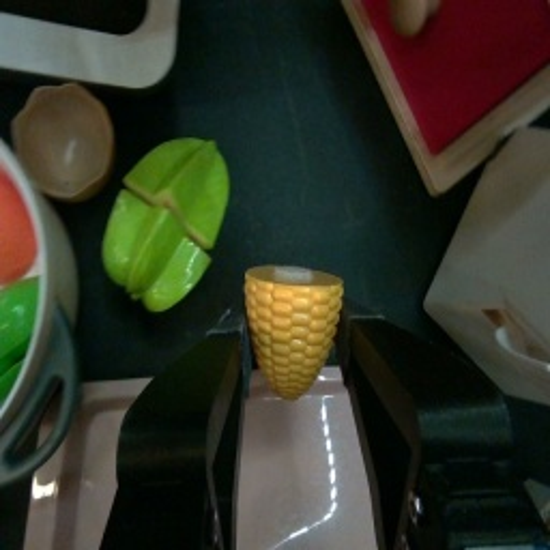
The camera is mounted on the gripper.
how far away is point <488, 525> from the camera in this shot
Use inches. Around 2.5 in
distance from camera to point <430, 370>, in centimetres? Around 8.4 cm
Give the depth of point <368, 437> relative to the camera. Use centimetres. Around 10.9 cm
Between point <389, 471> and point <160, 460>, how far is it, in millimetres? Around 69 mm
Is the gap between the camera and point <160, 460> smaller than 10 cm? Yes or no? Yes
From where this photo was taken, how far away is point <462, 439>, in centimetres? Around 7.1 cm
